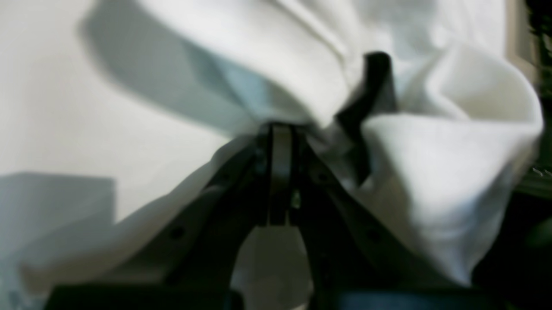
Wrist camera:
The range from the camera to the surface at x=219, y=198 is 7.4 cm.
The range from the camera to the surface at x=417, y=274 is 5.3 cm.
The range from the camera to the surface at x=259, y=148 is 9.7 cm.
